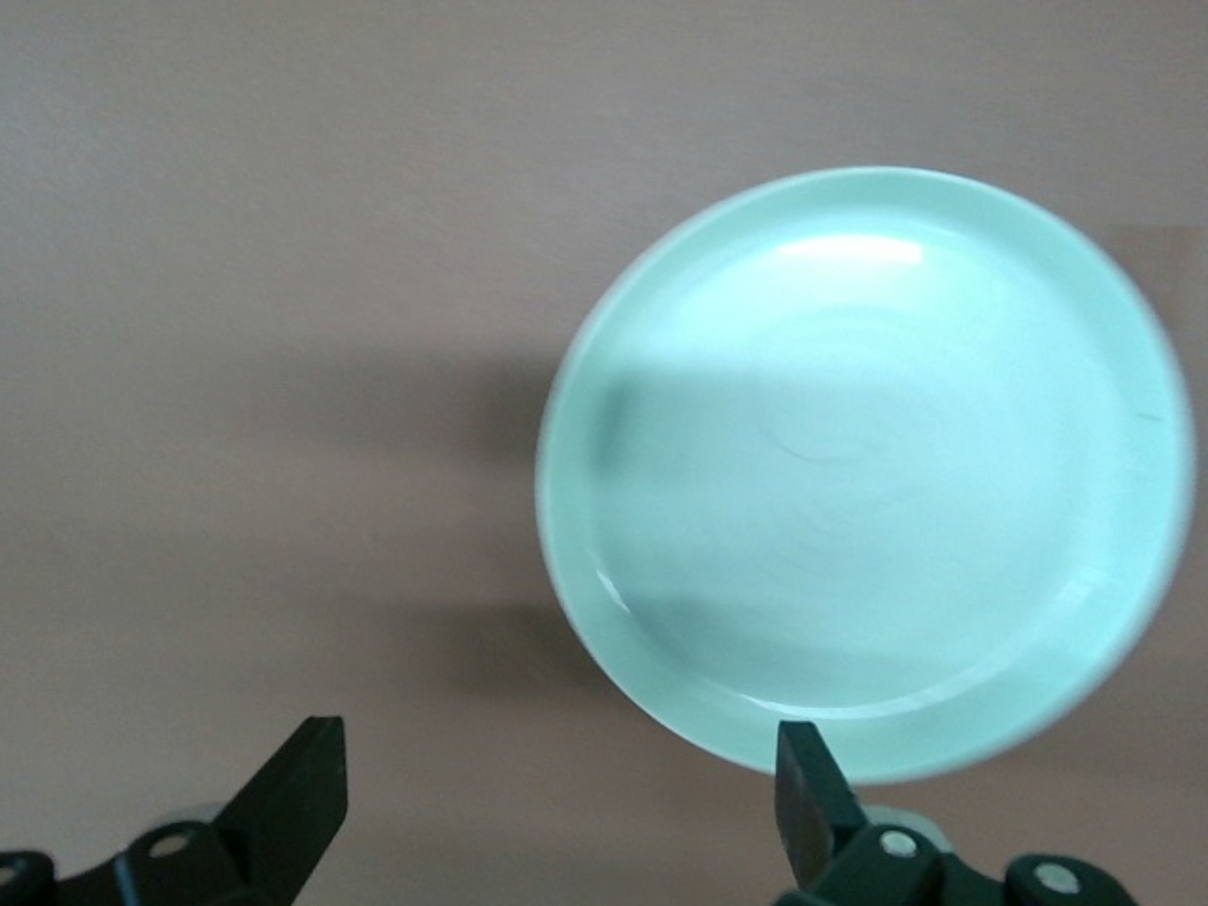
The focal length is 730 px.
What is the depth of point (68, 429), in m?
0.24
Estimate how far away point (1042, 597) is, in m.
0.23
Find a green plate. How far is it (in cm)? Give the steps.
Pixel: (865, 470)
Edges: (865, 168), (865, 780)
Size in pixels = 780 - 168 = 612 px
Physical size ≈ 18.9 cm
Depth = focal length × physical size / size in pixels = 730 × 18.9 / 612 = 22.5 cm
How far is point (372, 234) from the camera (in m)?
0.23
